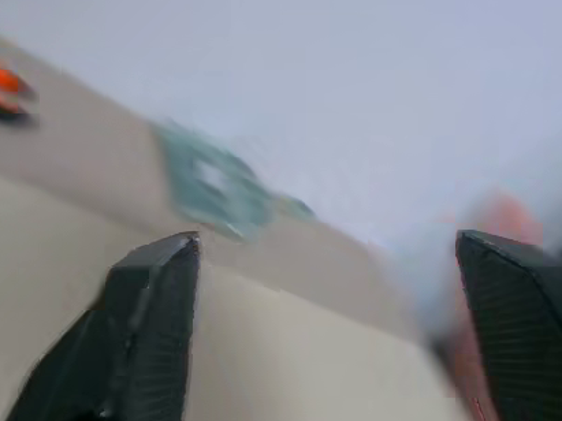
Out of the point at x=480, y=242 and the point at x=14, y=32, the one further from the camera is the point at x=14, y=32.
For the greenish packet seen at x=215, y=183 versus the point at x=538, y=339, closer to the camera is the point at x=538, y=339.
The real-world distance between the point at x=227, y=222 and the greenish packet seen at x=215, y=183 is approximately 4.9cm.
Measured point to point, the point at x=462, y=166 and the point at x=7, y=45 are 63.8cm apart.
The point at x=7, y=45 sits 49.9cm from the camera.
